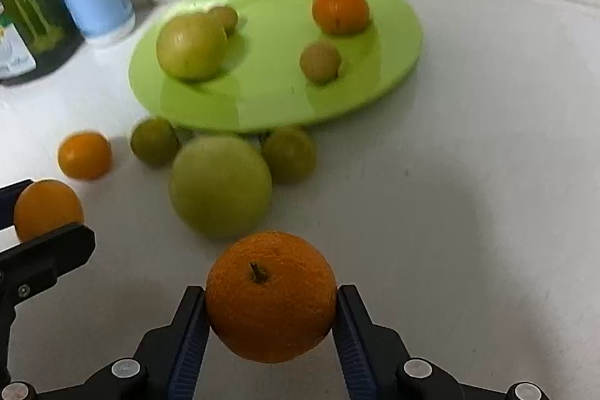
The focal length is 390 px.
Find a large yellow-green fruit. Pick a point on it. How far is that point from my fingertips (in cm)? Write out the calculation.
Where the fingertips would meet: pixel (272, 297), depth: about 12.9 cm
Large yellow-green fruit: pixel (221, 181), depth: about 16.5 cm
Ahead = object depth - fingertip depth = 16.5 - 12.9 = 3.6 cm
Right of the fingertips: about -2.2 cm
Down from the fingertips: about -4.1 cm
Total distance = sqrt(ahead^2 + right^2 + down^2) = sqrt(3.6^2 + (-2.2)^2 + (-4.1)^2) = 5.9 cm
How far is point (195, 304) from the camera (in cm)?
10.5
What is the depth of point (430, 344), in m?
0.144
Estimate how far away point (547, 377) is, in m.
0.121
